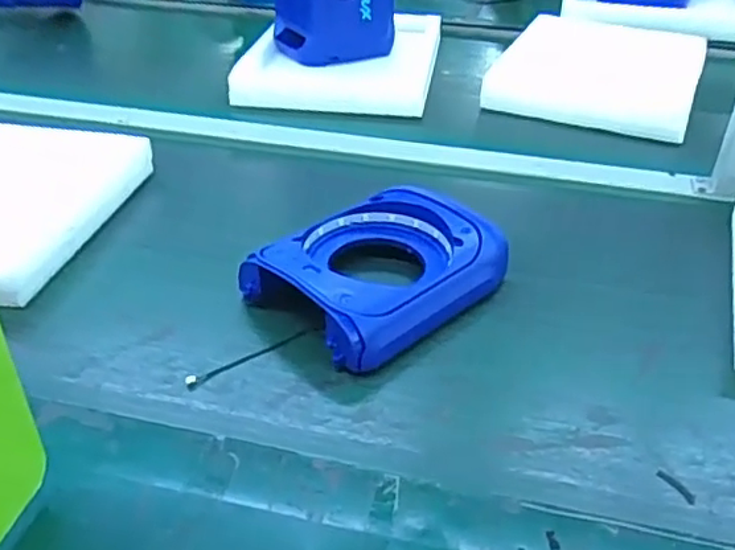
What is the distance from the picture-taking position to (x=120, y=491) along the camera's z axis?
20.19 inches

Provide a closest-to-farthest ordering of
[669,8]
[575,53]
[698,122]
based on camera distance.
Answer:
[698,122], [575,53], [669,8]

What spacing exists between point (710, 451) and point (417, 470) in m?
0.226

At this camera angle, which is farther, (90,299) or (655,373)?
(90,299)

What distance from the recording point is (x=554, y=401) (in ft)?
1.984

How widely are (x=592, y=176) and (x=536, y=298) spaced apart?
0.241 meters

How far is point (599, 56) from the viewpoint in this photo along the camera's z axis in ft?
3.557

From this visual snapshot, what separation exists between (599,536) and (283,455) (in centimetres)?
22.6

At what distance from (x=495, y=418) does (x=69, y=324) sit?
0.384 metres

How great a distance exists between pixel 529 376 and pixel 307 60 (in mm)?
663

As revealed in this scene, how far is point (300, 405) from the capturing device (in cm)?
59.4

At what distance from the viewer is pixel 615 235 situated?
77.5 cm

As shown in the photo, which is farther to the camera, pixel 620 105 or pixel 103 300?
pixel 620 105

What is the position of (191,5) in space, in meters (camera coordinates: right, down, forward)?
(-0.334, -0.509, 1.392)

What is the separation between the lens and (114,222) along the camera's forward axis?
0.804 m

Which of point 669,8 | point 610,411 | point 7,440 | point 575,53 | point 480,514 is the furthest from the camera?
point 669,8

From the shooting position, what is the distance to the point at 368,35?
1087 mm

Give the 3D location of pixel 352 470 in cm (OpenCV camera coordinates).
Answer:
(-1.1, 14.1, 53.1)

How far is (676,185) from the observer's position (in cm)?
85.7

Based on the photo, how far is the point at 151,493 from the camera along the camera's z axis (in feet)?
1.684

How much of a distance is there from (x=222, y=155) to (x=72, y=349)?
344 mm

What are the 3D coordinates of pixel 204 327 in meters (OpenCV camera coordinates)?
(-0.152, 0.048, 0.683)
